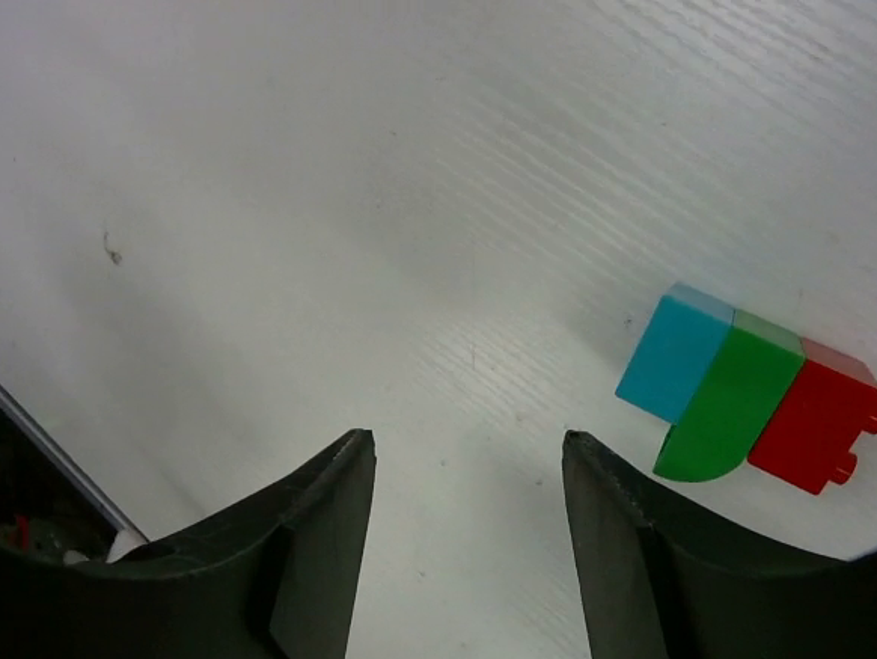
1. Seen by the camera, which item is not farther left, the teal-blue lego at (690, 323) or the red lego at (835, 400)?
the red lego
2. If the wrist camera were remounted upside down, on which side of the red lego at (835, 400) would the gripper show up in its photos, left or right?
right
3. To blur out the teal-blue lego at (690, 323) for privacy, which half of the image should I blur, right or left?
right
